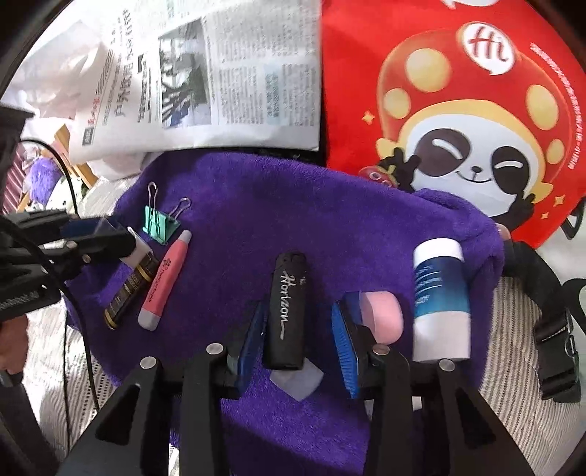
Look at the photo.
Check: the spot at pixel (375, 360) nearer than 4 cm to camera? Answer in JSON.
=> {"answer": false}
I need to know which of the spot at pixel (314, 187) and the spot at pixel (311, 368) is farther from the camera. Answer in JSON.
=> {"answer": "spot at pixel (314, 187)"}
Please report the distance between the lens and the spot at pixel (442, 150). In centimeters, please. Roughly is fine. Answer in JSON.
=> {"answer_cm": 11}
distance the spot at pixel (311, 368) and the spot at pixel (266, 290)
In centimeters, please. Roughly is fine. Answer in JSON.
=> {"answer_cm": 6}
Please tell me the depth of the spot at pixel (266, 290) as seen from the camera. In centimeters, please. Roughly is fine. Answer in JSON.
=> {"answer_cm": 15}
